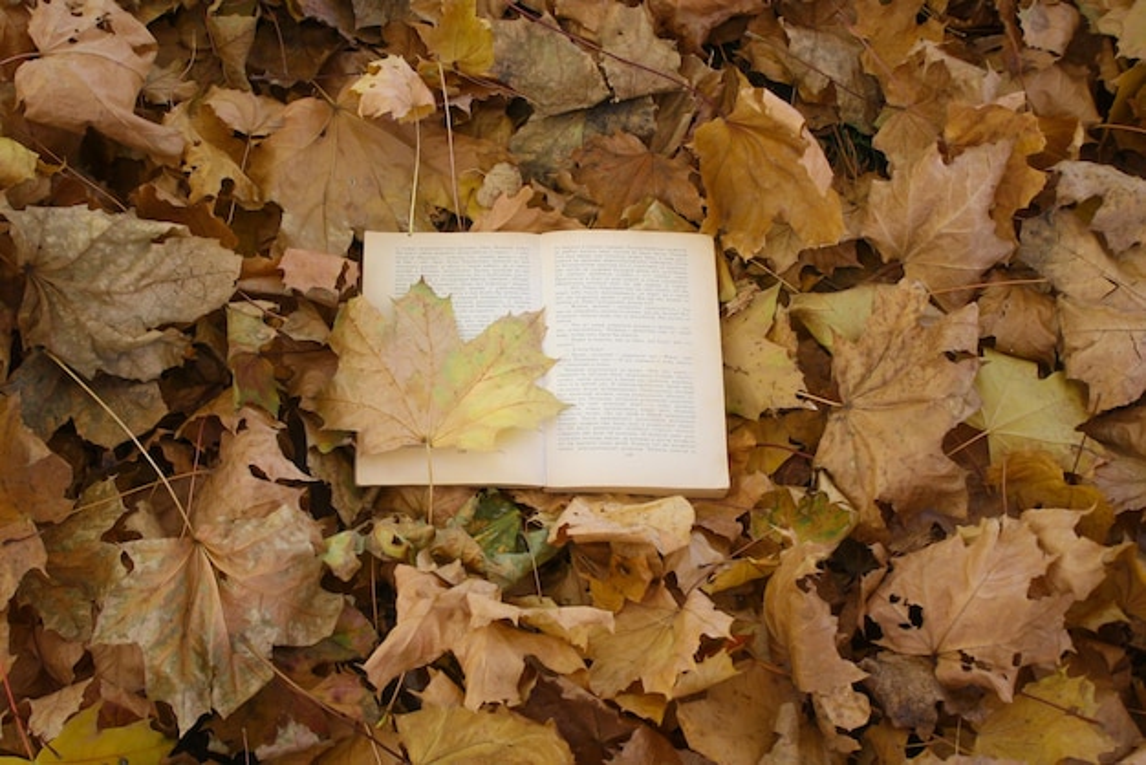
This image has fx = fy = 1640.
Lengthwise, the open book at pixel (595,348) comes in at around 10.9 inches.
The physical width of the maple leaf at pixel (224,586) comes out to 7.4 inches.
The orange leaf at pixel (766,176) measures 4.5 inches across.
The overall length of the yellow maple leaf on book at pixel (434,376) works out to 6.2 inches.
